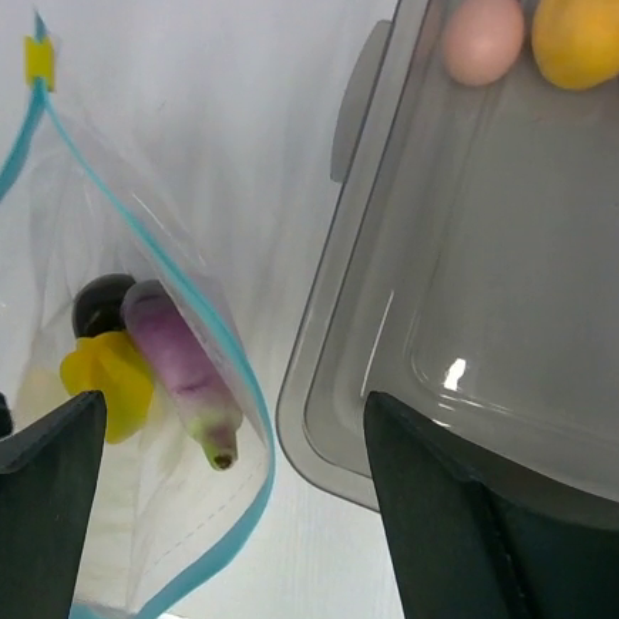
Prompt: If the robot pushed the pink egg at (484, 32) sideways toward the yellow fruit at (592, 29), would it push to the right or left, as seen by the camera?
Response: right

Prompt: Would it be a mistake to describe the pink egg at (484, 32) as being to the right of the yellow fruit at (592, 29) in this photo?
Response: yes

